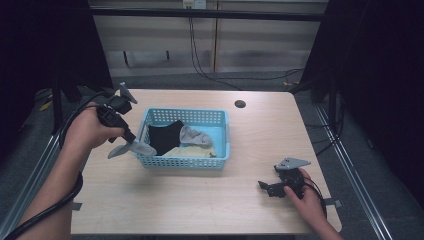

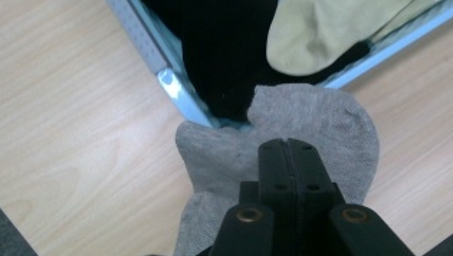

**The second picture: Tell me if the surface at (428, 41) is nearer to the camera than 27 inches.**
Yes.

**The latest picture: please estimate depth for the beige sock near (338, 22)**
It's 9.4 inches away.

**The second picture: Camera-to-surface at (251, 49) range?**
The depth is 10.5 inches.

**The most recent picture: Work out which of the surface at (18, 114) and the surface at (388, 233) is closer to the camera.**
The surface at (388, 233) is closer to the camera.

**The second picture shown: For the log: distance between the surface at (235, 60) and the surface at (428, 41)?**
~7.2 inches

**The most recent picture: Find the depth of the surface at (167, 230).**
That's 10.8 inches.

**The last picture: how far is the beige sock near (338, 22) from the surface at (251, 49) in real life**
Around 2.9 inches.

